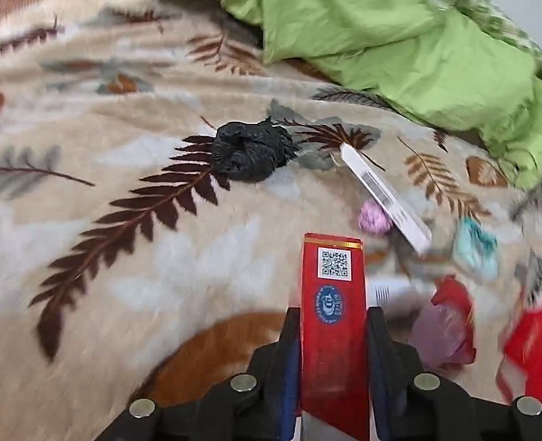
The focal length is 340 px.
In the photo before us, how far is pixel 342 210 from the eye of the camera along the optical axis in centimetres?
29.7

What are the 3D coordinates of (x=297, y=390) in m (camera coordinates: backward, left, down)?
(-0.089, -0.006, 0.049)

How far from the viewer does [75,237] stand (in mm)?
185

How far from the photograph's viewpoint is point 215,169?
27.2 centimetres

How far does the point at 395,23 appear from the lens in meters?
0.466

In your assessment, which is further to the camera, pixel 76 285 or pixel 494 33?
pixel 494 33

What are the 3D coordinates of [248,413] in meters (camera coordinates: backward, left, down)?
(-0.070, 0.007, 0.045)

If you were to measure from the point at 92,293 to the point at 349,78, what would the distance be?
500mm

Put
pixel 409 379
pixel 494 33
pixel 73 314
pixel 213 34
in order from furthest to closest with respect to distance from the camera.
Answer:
1. pixel 494 33
2. pixel 213 34
3. pixel 73 314
4. pixel 409 379

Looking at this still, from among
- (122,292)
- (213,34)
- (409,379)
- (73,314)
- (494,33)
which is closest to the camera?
(409,379)

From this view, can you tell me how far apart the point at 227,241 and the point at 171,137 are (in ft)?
0.371

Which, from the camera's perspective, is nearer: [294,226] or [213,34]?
[294,226]

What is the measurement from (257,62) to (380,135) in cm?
20.3

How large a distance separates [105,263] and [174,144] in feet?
0.418

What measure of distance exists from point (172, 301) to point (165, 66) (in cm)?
29.0

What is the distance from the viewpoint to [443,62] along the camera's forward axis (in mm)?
523

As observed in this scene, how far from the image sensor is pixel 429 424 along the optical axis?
0.198 feet

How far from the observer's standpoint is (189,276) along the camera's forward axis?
200 mm

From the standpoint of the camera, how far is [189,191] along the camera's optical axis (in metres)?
0.248

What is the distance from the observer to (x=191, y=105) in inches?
12.29

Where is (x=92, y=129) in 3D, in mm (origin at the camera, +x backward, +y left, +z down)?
(-248, 152, -75)

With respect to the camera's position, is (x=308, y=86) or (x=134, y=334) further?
(x=308, y=86)

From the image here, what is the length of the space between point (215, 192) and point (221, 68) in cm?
22.3
